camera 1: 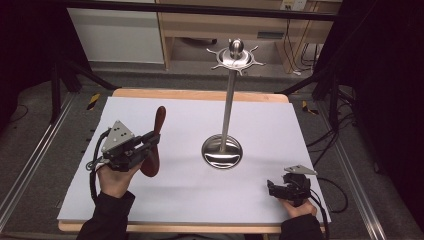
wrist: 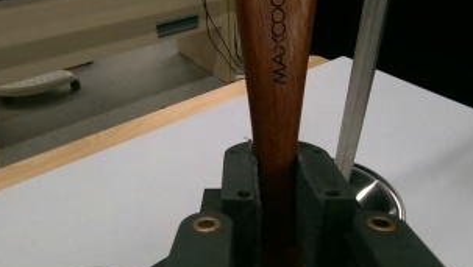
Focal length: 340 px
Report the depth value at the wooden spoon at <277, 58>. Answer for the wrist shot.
8.8 centimeters
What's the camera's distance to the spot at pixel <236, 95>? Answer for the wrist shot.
59.8 centimeters
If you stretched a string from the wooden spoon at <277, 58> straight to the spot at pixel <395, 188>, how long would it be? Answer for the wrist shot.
36.1 centimeters
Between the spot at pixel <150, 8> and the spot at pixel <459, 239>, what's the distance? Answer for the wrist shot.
137.5 centimeters
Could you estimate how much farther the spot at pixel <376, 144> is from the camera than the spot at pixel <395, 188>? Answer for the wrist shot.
6.7 centimeters
